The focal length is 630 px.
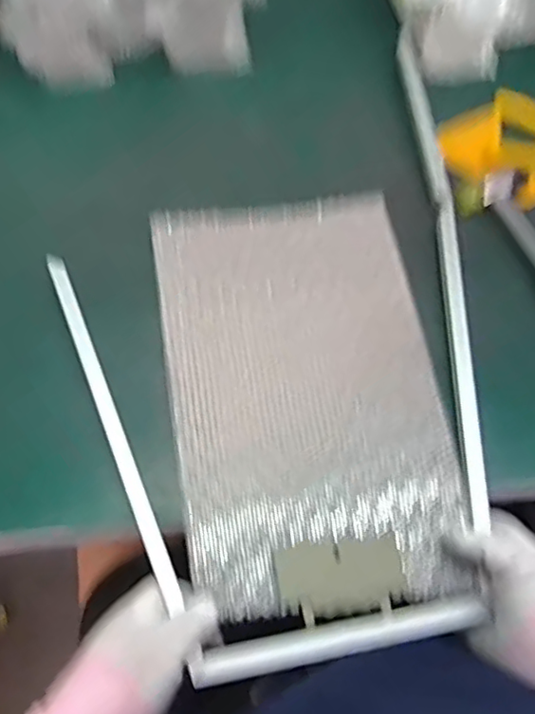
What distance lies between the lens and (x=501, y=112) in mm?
660

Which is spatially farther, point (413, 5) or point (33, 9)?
point (413, 5)

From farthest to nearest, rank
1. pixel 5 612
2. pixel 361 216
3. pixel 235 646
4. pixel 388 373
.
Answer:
pixel 5 612, pixel 361 216, pixel 388 373, pixel 235 646

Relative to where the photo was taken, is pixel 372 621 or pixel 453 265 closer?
pixel 372 621

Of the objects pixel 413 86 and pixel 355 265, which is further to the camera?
pixel 413 86

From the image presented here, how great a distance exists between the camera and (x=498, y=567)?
0.406m

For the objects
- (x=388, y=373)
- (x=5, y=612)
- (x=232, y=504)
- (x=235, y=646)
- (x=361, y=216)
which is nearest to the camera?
(x=235, y=646)

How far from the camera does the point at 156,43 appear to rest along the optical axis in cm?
64.5

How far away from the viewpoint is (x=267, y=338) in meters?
0.515

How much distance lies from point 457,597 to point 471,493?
75mm

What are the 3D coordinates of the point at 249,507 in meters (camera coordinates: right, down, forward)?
(-0.014, 0.111, 0.451)

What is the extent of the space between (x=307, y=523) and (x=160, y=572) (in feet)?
0.372

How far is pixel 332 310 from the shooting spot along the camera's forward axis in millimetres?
523

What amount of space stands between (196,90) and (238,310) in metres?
0.267

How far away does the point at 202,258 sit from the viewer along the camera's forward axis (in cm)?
54.1

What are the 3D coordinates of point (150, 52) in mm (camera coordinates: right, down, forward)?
(-117, -291, 650)

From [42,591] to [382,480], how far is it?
84.0cm

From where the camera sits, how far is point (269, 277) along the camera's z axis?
54.0cm

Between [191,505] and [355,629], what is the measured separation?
0.138m

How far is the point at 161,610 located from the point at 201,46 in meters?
0.519

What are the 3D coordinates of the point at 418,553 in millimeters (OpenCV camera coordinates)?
(104, 138, 441)

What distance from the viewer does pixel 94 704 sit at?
312mm

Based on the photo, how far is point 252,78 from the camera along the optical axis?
671 millimetres
